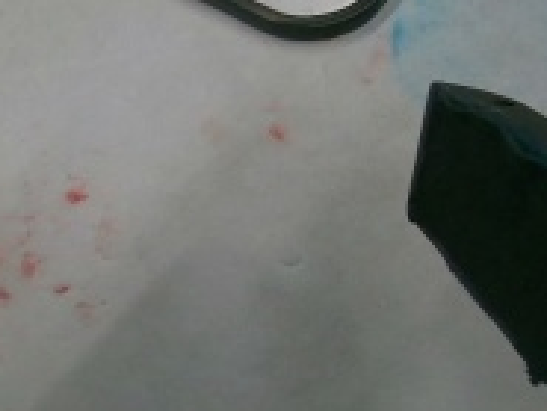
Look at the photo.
1. How far does the camera sit from the spot at (409, 184)? Tell me briefly.
It's about 135 mm away.
2. Let me know the depth of the spot at (104, 338). Tell me briefly.
Around 122 mm.
3. Please compute the straight-line distance between the spot at (104, 338) and the spot at (31, 75). Tell me briefly.
The distance is about 71 mm.
4. The spot at (122, 90) — depth? Tell me briefly.
The camera is 148 mm from the spot at (122, 90).
